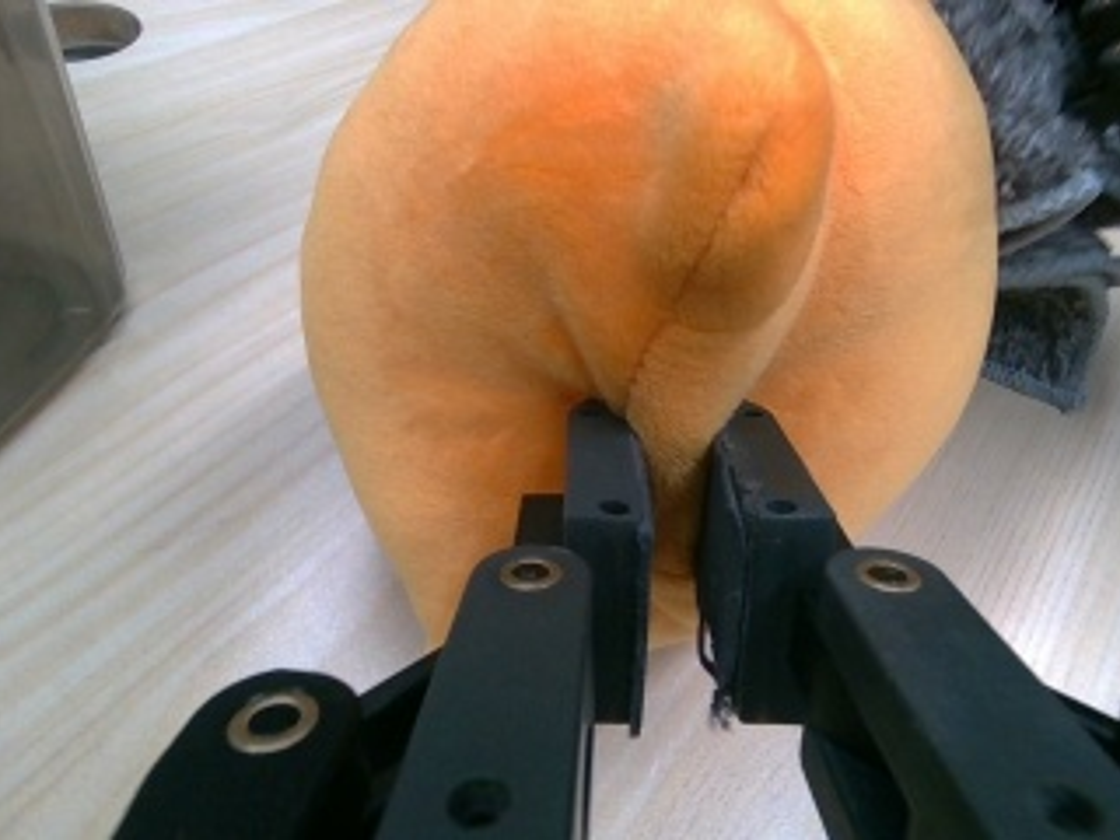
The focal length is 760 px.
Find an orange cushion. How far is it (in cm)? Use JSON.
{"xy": [645, 264], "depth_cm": 8.7}
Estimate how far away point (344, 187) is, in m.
0.098
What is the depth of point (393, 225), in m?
0.095
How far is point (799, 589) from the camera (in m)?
0.079
